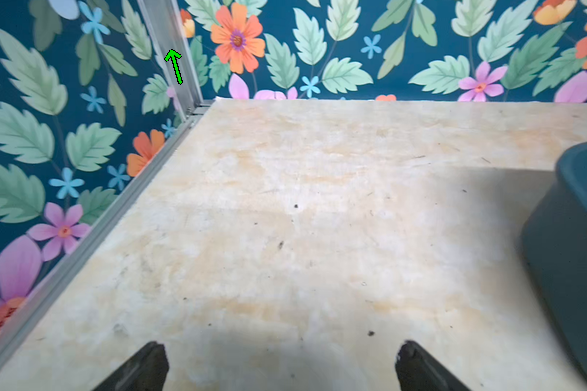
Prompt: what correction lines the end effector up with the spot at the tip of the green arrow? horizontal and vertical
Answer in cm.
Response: Left: 18 cm, up: 13 cm

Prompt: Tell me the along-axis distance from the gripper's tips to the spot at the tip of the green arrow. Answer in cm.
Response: 38 cm

